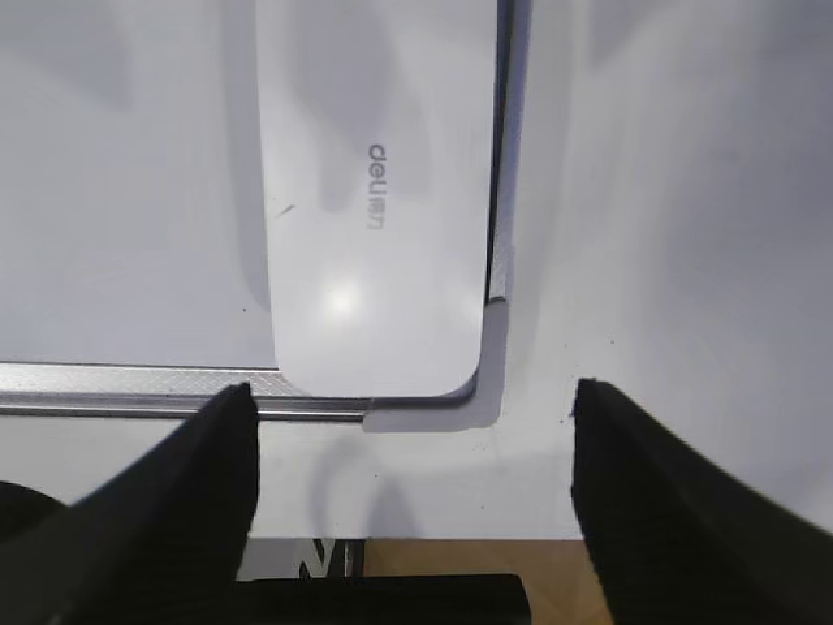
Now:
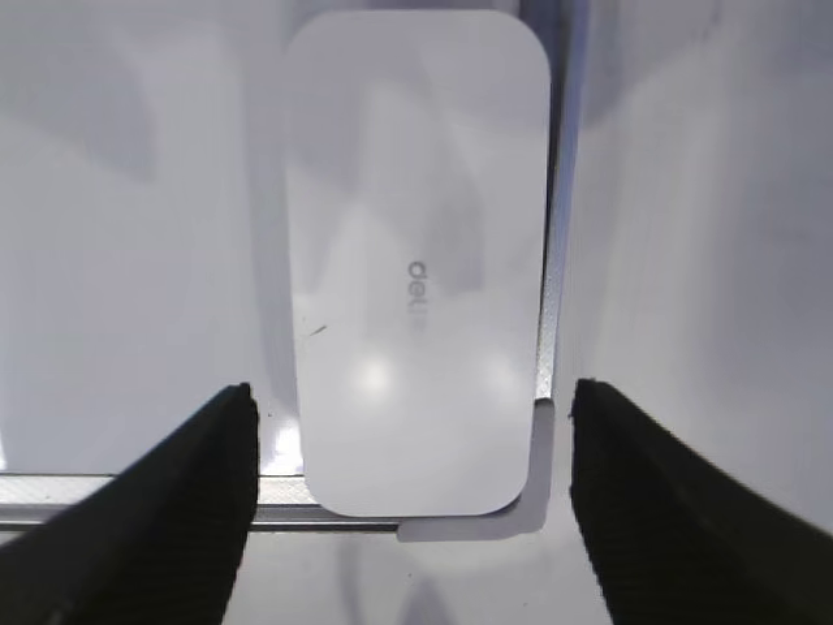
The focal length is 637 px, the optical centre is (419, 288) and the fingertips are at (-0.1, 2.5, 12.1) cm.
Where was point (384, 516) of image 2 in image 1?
[350, 397]
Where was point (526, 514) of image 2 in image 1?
[481, 408]
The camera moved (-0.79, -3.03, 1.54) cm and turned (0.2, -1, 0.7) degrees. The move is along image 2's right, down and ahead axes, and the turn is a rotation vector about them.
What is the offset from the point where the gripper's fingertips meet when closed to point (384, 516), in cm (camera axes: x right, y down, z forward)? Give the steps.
Same point in image 1: (350, 397)
Lens distortion: small
Without the rotation = (350, 397) rotated by (-0.2, 1, -0.7) degrees = (363, 400)
Parallax in y = 400 - 516 = -116 px
Pixels from centre = 400 - 288 = 112 px
Depth = (focal length · move down - pixels from centre · move ahead) / parallax = (637 · (-3.03) - 112 · 1.54) / (-116) = (-1930.11 - 172.48) / (-116) = -2102.59 / (-116) = 18.1 cm
Right of the camera = (x - centre x) · depth / focal length = (384 - 419) · 18.1 / 637 = -1.0 cm
Down from the camera = (y - centre y) · depth / focal length = (516 - 288) · 18.1 / 637 = 6.5 cm
Offset = (right, down, depth) - fingertips = (-1.0, 6.5, 18.1) - (-0.1, 2.5, 12.1) = (-0.9, 4.0, 6.0) cm
Between the fingers? no
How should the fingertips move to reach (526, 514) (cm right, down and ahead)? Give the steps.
Same point in image 1: (481, 408)
Lens distortion: small
Without the rotation = (481, 408) rotated by (-0.2, 1, -0.7) degrees = (494, 410)
Parallax in y = 410 - 514 = -104 px
Pixels from centre = 410 - 288 = 122 px
Depth = (focal length · move down - pixels from centre · move ahead) / parallax = (637 · (-3.03) - 122 · 1.54) / (-104) = (-1930.11 - 187.88) / (-104) = -2117.99 / (-104) = 20.4 cm
Right of the camera = (x - centre x) · depth / focal length = (526 - 419) · 20.4 / 637 = 3.4 cm
Down from the camera = (y - centre y) · depth / focal length = (514 - 288) · 20.4 / 637 = 7.2 cm
Offset = (right, down, depth) - fingertips = (3.4, 7.2, 20.4) - (-0.1, 2.5, 12.1) = (3.5, 4.7, 8.3) cm
Between the fingers? no
